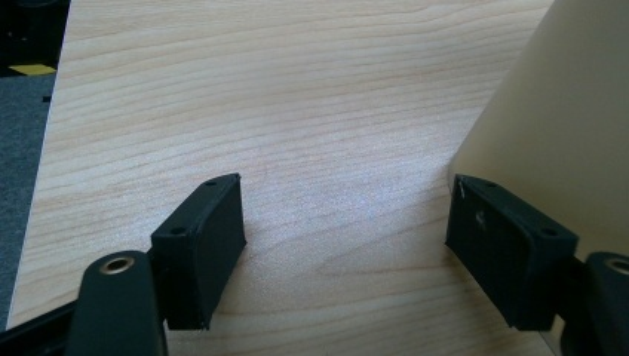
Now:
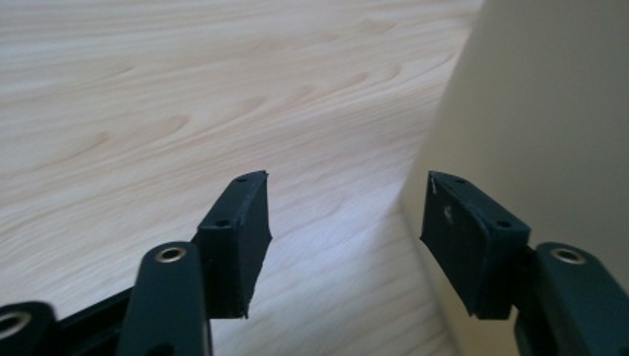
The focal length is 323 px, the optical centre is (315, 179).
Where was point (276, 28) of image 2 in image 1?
out of view
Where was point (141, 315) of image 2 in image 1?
on the gripper
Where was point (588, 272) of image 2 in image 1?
on the gripper
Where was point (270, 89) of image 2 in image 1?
out of view
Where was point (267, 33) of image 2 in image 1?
out of view
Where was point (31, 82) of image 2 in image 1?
out of view
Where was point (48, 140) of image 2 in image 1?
out of view
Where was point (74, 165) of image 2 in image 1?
out of view
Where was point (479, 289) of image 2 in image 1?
on the gripper
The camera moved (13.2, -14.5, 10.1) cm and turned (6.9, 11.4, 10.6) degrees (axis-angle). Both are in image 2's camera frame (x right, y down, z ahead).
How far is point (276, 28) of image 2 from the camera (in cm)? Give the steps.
Match in image 1: out of view, so can't triangulate
Depth ≈ 27.2 cm
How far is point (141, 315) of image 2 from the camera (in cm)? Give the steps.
Match in image 1: it moves with the camera, so can't triangulate
Depth ≈ 5.0 cm
